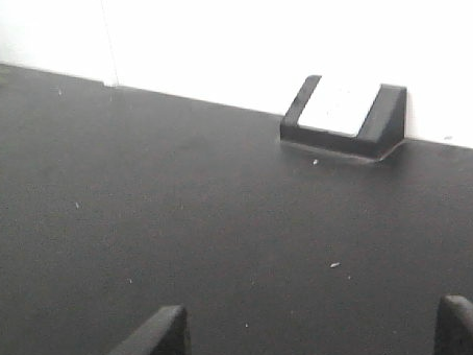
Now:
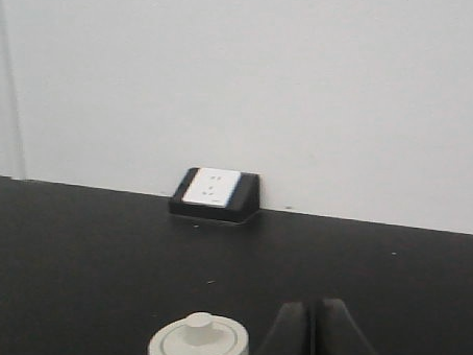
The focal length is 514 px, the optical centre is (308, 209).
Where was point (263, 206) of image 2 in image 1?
[409, 134]
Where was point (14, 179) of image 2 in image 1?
[105, 84]
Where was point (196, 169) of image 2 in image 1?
[317, 78]
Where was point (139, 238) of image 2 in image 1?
[237, 177]
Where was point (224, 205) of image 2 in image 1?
[355, 132]
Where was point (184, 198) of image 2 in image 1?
[301, 121]
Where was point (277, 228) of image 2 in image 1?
[433, 170]
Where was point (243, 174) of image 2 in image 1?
[383, 87]
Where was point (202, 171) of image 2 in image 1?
[325, 81]
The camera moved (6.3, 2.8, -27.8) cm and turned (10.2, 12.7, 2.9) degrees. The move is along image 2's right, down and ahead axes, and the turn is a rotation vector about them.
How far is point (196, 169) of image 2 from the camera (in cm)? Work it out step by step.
In image 1: (317, 78)
Lens distortion: small
With the camera's turn undone = (317, 78) rotated by (-10.2, -12.7, -2.9) degrees = (198, 173)
Shift in y = 173 - 169 = 4 px, too small to triangulate
Depth ≈ 99.8 cm
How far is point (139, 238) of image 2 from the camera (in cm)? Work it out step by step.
In image 1: (237, 177)
Lens distortion: small
With the camera's turn undone = (237, 177) rotated by (-10.2, -12.7, -2.9) degrees = (115, 277)
Shift in y = 277 - 238 = 39 px
Pixels from centre = 277 - 209 = 68 px
Depth = (focal length * move down - pixels from centre * move ahead) / shift = (514 * 2.8 - 68 * (-27.8)) / 39 = (1439.2 - (-1890.4)) / 39 = 3329.6 / 39 = 85.4 cm
